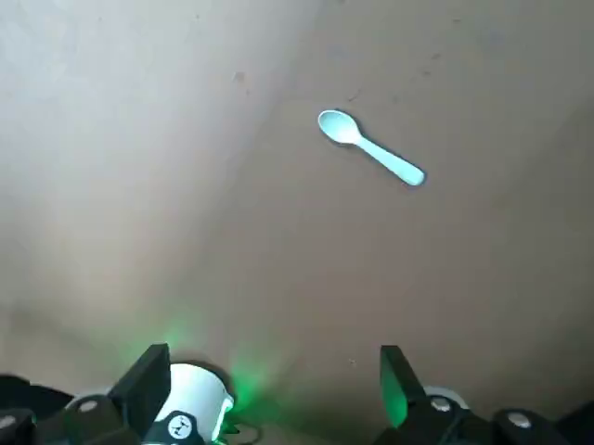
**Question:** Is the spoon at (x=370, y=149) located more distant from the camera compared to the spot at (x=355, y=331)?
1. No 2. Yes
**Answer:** 1. No

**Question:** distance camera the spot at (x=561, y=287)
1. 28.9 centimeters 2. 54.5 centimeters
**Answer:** 2. 54.5 centimeters

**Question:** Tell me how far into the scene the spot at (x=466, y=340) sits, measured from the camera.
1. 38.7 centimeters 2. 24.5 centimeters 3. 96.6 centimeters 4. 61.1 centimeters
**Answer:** 4. 61.1 centimeters

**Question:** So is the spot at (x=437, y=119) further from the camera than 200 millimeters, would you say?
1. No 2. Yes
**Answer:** 2. Yes

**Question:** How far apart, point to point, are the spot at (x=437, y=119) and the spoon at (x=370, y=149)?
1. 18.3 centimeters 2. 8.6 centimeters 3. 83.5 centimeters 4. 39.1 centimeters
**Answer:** 2. 8.6 centimeters

